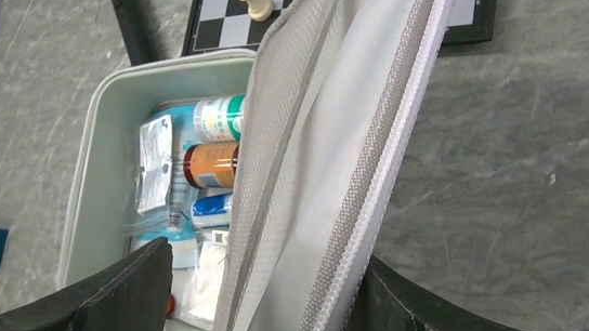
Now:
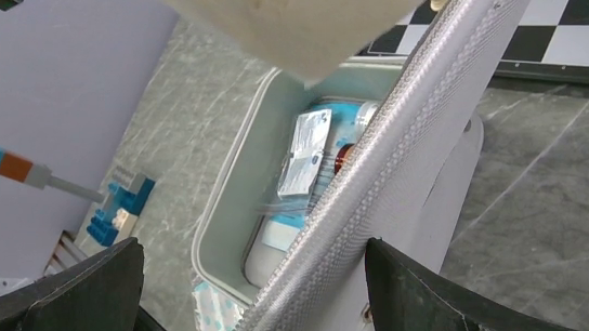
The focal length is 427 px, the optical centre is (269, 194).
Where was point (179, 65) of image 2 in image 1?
[4, 97]
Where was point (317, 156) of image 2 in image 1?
[167, 164]
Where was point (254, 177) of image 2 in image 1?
[109, 201]
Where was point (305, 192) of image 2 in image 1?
[163, 203]
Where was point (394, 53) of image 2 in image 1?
[218, 47]
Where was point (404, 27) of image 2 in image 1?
[221, 20]
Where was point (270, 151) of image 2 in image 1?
[119, 170]
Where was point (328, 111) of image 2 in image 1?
[167, 117]
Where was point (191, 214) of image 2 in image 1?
[56, 255]
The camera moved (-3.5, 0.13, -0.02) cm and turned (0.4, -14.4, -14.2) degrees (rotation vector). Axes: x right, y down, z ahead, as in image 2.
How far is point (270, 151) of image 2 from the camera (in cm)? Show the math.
In image 1: (119, 170)
Lens distortion: small
With the camera's turn undone = (119, 170) rotated by (-0.4, 14.4, 14.2) degrees = (240, 153)
Parallax in x = 240 - 270 = -30 px
Pixels from centre = 240 - 269 = -29 px
Depth = (focal length * move right - pixels from centre * move ahead) / parallax = (427 * (-3.5) - (-29) * (-0.02)) / (-30) = (-1494.5 - 0.58) / (-30) = -1495.08 / (-30) = 49.8 cm
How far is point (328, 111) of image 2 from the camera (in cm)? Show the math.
In image 1: (167, 117)
Lens distortion: small
With the camera's turn undone = (167, 117) rotated by (-0.4, 14.4, 14.2) degrees = (296, 113)
Parallax in x = 296 - 328 = -32 px
Pixels from centre = 296 - 269 = 27 px
Depth = (focal length * move right - pixels from centre * move ahead) / parallax = (427 * (-3.5) - 27 * (-0.02)) / (-32) = (-1494.5 - (-0.54)) / (-32) = -1493.96 / (-32) = 46.7 cm
